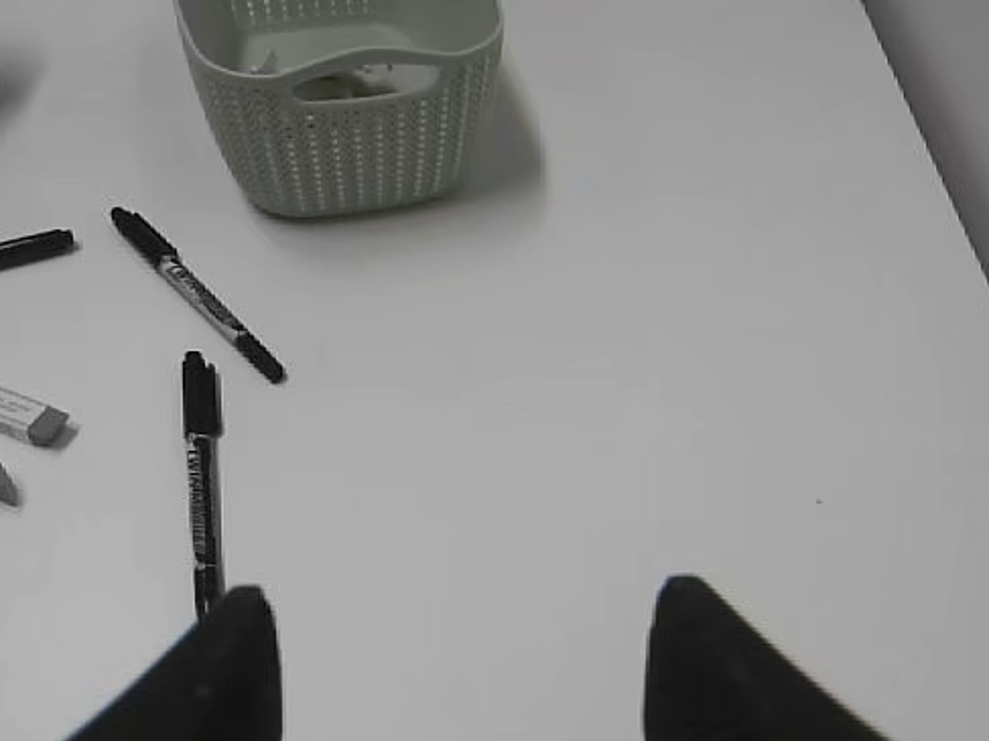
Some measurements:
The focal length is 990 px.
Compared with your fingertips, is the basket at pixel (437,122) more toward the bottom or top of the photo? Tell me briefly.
The basket at pixel (437,122) is closer to the top edge than the fingertips.
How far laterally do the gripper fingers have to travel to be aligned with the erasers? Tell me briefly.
Close to 19 centimetres left.
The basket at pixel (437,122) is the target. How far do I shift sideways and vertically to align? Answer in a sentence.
Jog 1 centimetre left and 2 centimetres up.
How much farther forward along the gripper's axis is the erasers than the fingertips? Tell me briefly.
Roughly 30 centimetres.
